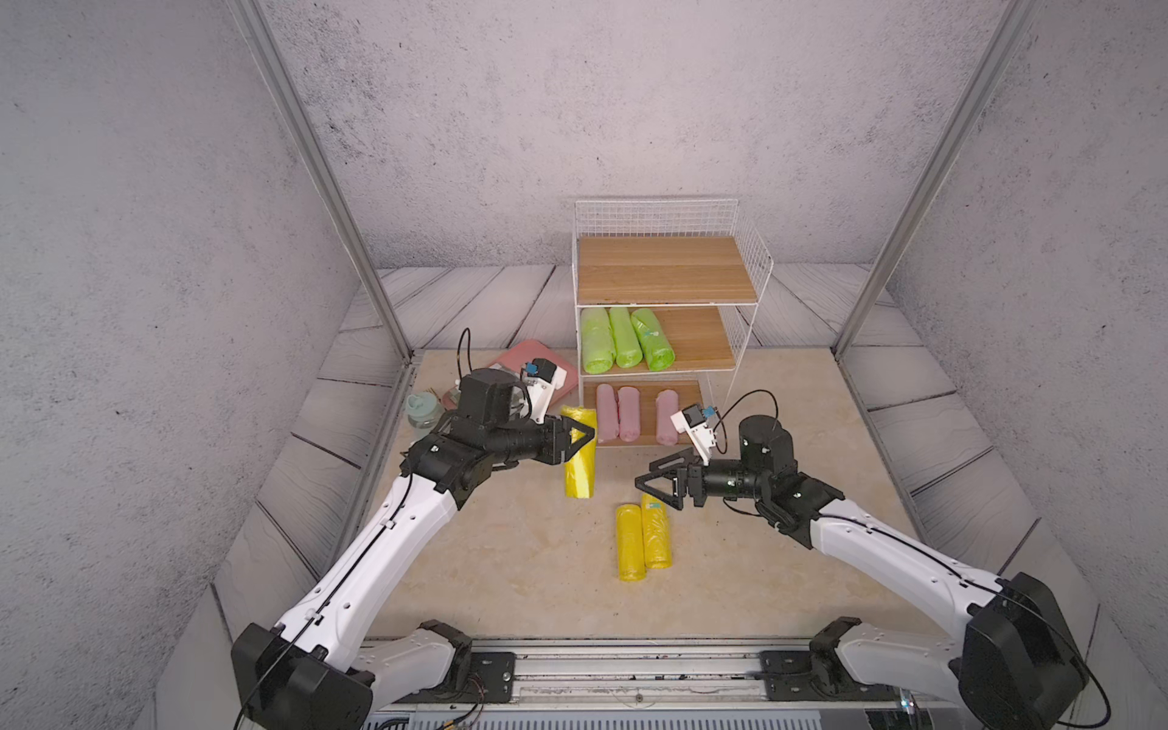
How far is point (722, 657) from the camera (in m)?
0.777
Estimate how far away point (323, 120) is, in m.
0.842
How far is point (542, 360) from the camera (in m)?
0.655
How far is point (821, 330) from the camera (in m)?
1.237
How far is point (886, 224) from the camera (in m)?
1.006
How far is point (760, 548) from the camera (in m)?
0.890
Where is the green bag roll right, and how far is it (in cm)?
(628, 353), 83.9 cm
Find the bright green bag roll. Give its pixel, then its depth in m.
(659, 356), 0.838 m
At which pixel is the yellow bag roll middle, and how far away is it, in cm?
(630, 541), 85.6 cm
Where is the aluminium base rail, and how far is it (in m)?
(694, 678), 0.758 m
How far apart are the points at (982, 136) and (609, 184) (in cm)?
66.8
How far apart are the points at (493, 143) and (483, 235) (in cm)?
20.4
